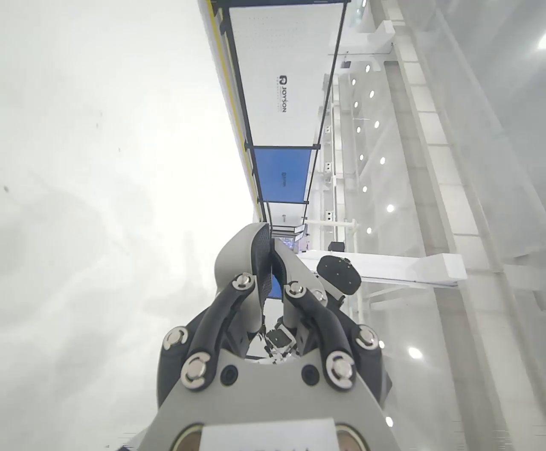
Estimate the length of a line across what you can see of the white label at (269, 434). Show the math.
Actual size: about 3.3 cm
Edge pixels: (201, 434), (335, 434)
Size in the image = 335 - 201 = 134 px
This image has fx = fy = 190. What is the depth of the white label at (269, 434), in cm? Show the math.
Depth = focal length * actual size / size in the image = 190 * 3.3 / 134 = 4.7 cm
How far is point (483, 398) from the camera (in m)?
2.818
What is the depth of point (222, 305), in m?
0.081
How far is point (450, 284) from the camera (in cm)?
340.8
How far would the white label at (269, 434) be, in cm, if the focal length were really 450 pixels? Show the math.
Depth = focal length * actual size / size in the image = 450 * 3.3 / 134 = 11.1 cm
